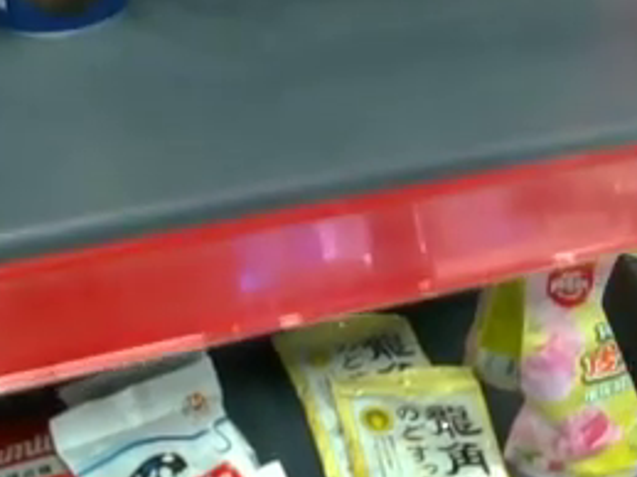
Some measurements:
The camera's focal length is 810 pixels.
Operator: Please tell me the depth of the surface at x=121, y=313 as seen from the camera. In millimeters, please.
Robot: 257
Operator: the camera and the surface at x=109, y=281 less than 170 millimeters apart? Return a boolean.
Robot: false
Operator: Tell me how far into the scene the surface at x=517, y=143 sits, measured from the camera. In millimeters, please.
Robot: 304
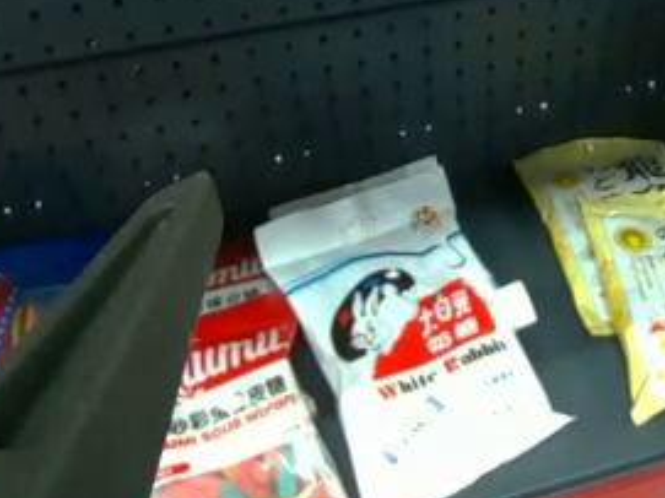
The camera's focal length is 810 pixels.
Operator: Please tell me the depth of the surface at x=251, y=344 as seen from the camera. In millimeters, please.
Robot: 519
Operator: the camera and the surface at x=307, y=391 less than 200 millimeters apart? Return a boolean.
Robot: false
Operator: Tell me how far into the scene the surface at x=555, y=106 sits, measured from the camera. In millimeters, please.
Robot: 640
